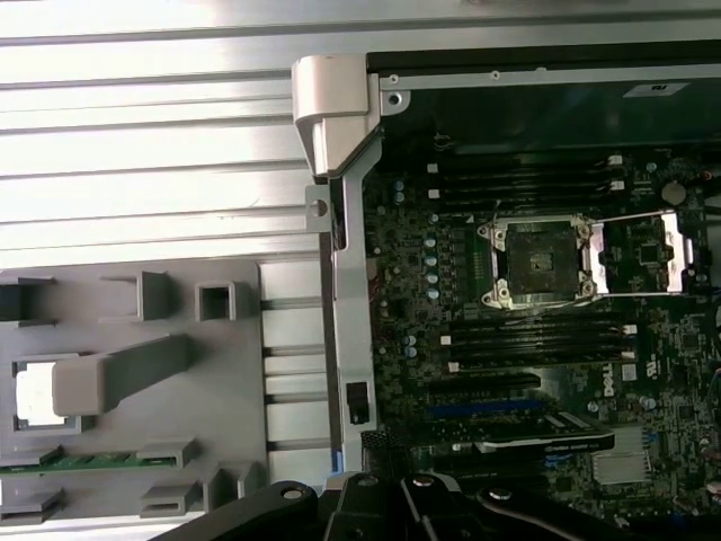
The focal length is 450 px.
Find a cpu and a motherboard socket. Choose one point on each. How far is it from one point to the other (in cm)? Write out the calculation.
Cpu: pixel (39, 396), depth ≈ 35.2 cm
Motherboard socket: pixel (539, 260), depth ≈ 36.2 cm
Difference in the image plane ≈ 41.5 cm
Depth difference = 36.2 - 35.2 = 1.0 cm
Total distance = √(difference in the image plane² + depth difference²) = √(41.5² + 1.0²) = 41.5 cm
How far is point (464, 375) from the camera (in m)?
0.360
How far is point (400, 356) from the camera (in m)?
0.360
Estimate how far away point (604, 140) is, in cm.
35.1
